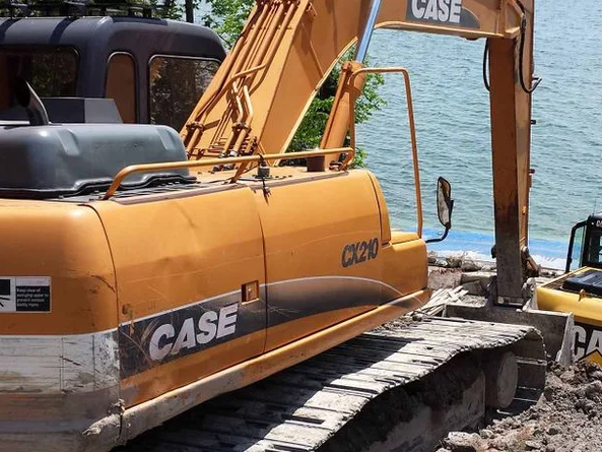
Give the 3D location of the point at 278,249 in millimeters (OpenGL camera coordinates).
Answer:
(-100, -106, -5134)

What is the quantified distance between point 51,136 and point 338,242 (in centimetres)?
168

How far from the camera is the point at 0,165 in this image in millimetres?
4522

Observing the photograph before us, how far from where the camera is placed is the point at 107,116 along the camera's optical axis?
218 inches

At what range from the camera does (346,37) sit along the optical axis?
7048 mm

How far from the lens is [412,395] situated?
6558mm

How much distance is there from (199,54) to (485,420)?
3.08 meters

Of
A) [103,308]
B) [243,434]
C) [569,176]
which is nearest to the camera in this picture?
[103,308]

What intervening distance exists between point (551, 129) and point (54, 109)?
37040 mm

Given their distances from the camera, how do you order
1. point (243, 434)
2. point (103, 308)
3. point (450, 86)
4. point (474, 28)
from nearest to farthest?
point (103, 308), point (243, 434), point (474, 28), point (450, 86)

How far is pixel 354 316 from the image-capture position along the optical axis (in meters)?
5.95

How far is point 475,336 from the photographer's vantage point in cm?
711

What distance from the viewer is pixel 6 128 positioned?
460cm

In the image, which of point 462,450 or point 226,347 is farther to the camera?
point 462,450

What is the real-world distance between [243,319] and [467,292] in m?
5.99

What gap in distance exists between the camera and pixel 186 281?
15.0ft

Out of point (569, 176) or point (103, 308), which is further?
point (569, 176)

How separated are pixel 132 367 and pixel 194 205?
2.47 feet

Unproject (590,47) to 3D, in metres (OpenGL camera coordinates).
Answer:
(15.90, 9.84, -60.95)

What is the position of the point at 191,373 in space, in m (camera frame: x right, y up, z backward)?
(-0.45, -0.60, -4.65)

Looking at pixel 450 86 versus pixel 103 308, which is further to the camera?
pixel 450 86

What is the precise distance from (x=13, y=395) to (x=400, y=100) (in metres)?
46.4

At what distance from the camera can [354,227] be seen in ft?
19.1
